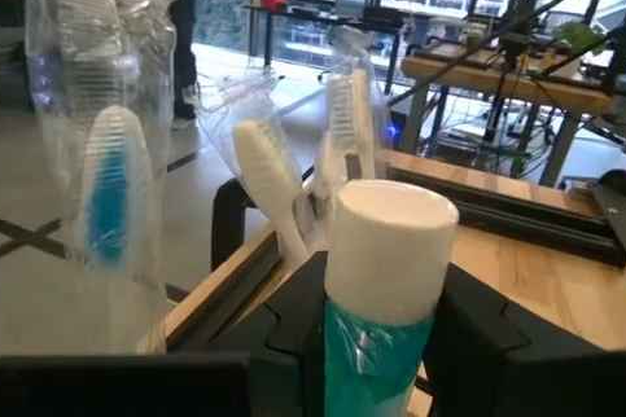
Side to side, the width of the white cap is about 2.2 cm.
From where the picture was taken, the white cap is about 7.1 cm away.
